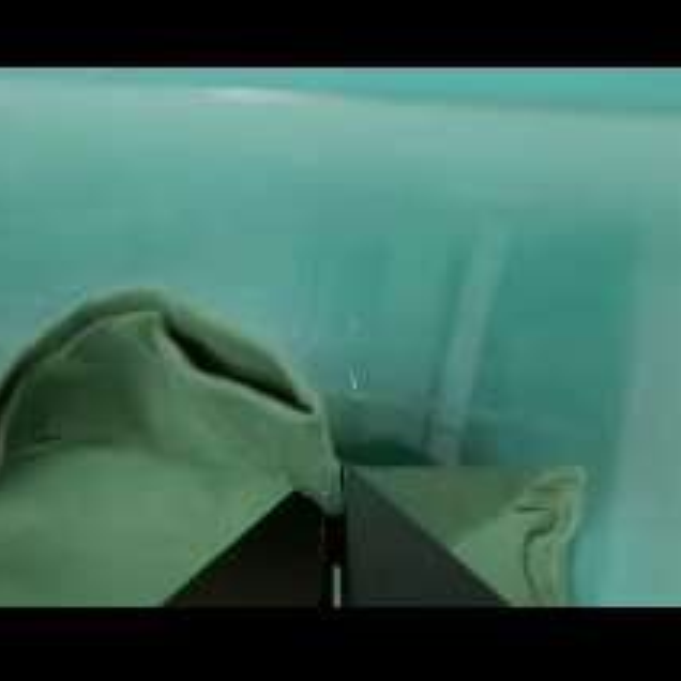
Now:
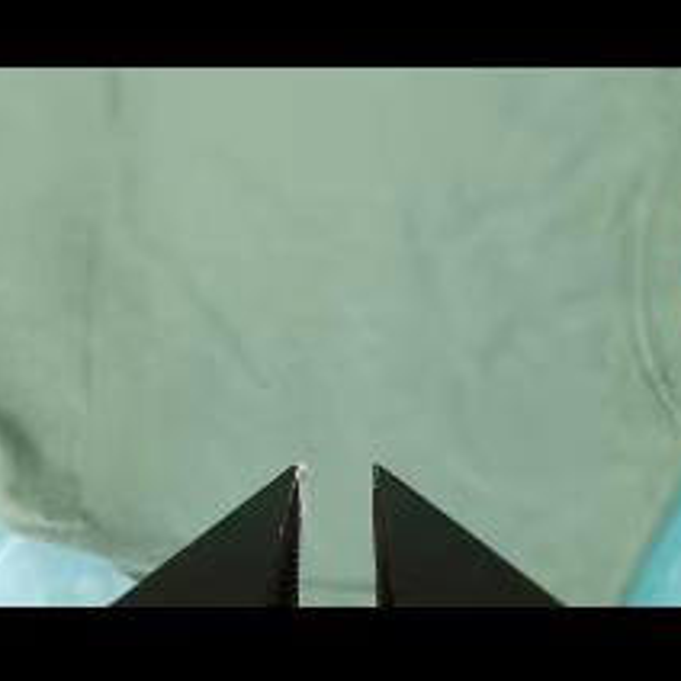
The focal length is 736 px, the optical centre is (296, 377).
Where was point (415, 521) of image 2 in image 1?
on the gripper
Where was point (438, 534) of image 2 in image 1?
on the gripper
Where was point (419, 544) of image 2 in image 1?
on the gripper
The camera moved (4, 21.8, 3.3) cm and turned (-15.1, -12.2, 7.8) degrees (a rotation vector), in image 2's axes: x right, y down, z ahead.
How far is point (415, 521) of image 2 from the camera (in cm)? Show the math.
Match in image 1: it moves with the camera, so can't triangulate
Estimated depth ≈ 13.2 cm
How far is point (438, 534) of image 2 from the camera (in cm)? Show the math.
Match in image 1: it moves with the camera, so can't triangulate
Estimated depth ≈ 12.6 cm
